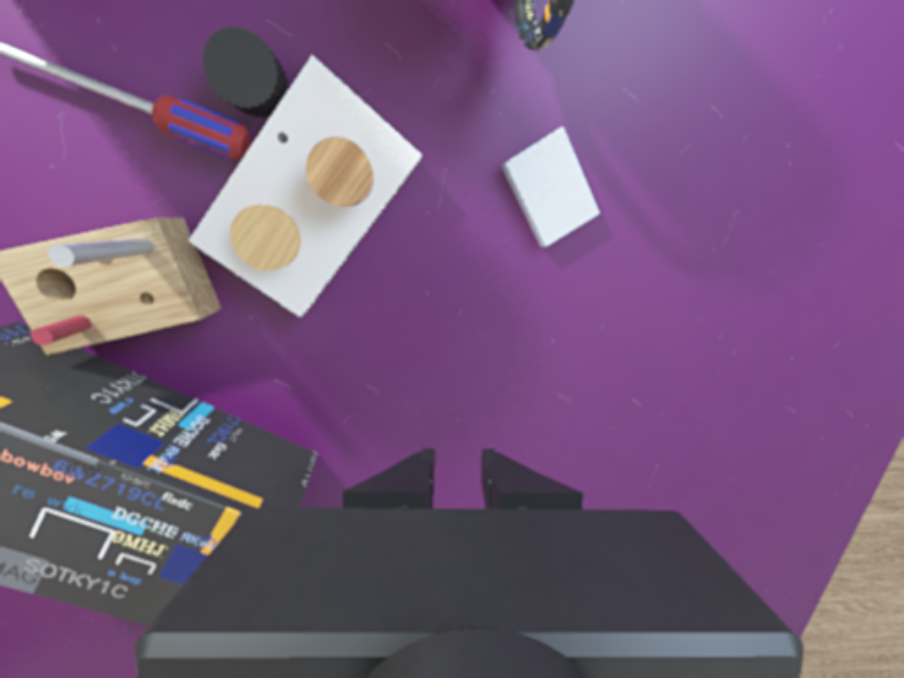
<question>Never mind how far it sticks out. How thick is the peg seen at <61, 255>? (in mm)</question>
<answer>approx. 9mm</answer>
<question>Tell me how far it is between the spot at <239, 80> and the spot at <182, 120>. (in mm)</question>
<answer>approx. 36mm</answer>
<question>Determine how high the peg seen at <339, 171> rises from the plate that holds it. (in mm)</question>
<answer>approx. 20mm</answer>
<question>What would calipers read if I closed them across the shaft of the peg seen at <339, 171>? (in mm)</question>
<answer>approx. 32mm</answer>
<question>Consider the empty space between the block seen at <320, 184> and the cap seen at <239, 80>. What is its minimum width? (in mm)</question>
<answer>approx. 5mm</answer>
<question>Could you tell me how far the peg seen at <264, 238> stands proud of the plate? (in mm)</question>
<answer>approx. 6mm</answer>
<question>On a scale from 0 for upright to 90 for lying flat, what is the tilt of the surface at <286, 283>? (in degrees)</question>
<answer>approx. 90 degrees</answer>
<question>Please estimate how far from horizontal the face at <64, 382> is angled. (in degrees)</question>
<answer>approx. 90 degrees</answer>
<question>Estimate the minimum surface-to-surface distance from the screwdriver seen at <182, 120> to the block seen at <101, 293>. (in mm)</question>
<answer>approx. 40mm</answer>
